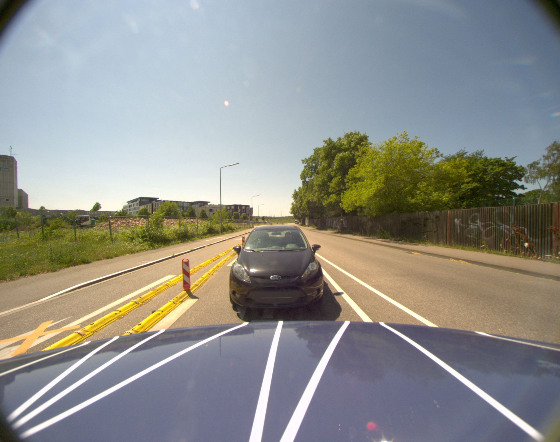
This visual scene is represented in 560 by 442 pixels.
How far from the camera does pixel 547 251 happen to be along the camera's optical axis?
7126 mm

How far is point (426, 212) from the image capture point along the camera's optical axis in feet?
43.6

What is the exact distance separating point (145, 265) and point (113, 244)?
6.30m

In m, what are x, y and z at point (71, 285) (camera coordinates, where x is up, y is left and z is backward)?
(-1.71, 5.73, -5.39)

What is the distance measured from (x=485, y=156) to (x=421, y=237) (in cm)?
5195

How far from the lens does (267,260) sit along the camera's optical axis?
11.9ft

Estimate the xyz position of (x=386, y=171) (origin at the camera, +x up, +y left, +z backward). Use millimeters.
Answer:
(3887, -7899, -14740)

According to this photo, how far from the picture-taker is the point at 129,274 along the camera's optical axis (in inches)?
256

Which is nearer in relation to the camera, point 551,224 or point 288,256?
point 288,256

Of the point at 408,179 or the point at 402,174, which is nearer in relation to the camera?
the point at 408,179

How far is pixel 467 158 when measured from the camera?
50005mm

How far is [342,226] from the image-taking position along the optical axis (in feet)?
84.2

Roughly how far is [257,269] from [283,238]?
4.20ft

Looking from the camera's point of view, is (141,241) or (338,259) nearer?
(338,259)

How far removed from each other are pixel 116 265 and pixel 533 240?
53.1ft

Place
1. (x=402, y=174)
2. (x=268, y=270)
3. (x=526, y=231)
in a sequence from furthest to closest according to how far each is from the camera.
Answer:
(x=402, y=174) > (x=526, y=231) > (x=268, y=270)

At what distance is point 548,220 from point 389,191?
28.6 ft

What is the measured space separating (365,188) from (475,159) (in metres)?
54.5

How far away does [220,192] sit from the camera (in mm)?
24131

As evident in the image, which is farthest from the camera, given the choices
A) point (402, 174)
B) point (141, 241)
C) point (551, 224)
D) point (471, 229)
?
point (402, 174)

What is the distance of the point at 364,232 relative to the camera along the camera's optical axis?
20141 millimetres

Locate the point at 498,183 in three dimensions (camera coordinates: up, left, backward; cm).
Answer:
(946, -5194, -4701)

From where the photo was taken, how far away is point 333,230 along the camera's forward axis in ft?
92.1
